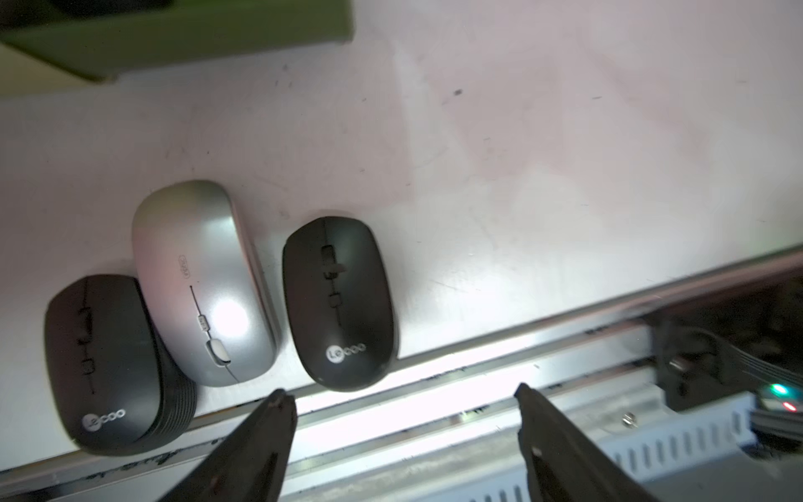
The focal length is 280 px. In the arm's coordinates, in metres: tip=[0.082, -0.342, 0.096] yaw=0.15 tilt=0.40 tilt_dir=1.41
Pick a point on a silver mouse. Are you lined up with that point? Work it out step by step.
Silver mouse: pixel (205, 283)
Going straight down, the gripper lands at: (388, 336)
Error right in the image ≈ -0.095 m
Error up in the image ≈ 0.028 m
Image right, in the arm's axes = (cos(yaw), sin(yaw)) = (cos(0.15), sin(0.15)) = (0.989, 0.149)
Image up, in the arm's axes = (-sin(yaw), cos(yaw)) = (-0.149, 0.989)
Move = error right * image right + error up * image up = -0.095 * (0.989, 0.149) + 0.028 * (-0.149, 0.989) = (-0.098, 0.014) m
New position = tip + move = (0.082, -0.342) + (-0.098, 0.014) = (-0.016, -0.328) m
Length of the move = sqrt((-0.098)^2 + 0.014^2) = 0.099 m
Lined up (within 0.02 m)? 0.099 >= 0.02, so no
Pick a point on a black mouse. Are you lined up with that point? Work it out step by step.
Black mouse: pixel (339, 304)
Going straight down, the gripper lands at: (388, 336)
Error right in the image ≈ -0.026 m
Error up in the image ≈ 0.018 m
Image right, in the arm's axes = (cos(yaw), sin(yaw)) = (cos(0.15), sin(0.15)) = (0.989, 0.149)
Image up, in the arm's axes = (-sin(yaw), cos(yaw)) = (-0.149, 0.989)
Move = error right * image right + error up * image up = -0.026 * (0.989, 0.149) + 0.018 * (-0.149, 0.989) = (-0.028, 0.014) m
New position = tip + move = (0.082, -0.342) + (-0.028, 0.014) = (0.054, -0.328) m
Length of the move = sqrt((-0.028)^2 + 0.014^2) = 0.031 m
Lined up (within 0.02 m)? 0.031 >= 0.02, so no
